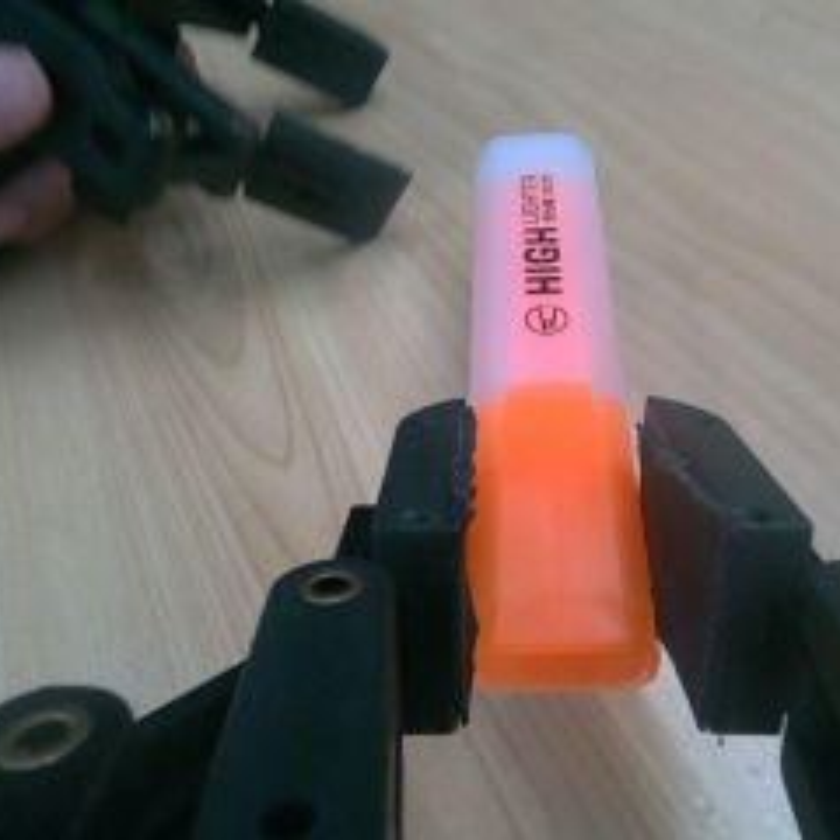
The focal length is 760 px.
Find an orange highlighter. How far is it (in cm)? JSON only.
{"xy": [547, 435], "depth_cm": 9.8}
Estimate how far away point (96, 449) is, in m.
0.186
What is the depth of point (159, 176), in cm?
17.2
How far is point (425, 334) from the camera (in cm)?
19.2
